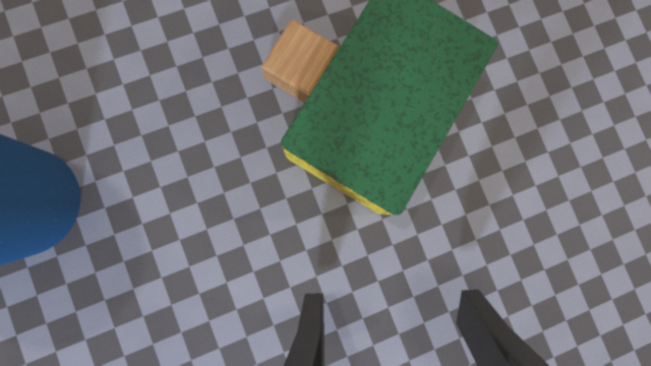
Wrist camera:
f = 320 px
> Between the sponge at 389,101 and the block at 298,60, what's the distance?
55 millimetres
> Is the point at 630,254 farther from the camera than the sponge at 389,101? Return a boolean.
true
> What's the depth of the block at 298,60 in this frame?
167 millimetres
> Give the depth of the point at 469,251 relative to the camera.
183 millimetres
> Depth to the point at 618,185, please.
191 millimetres
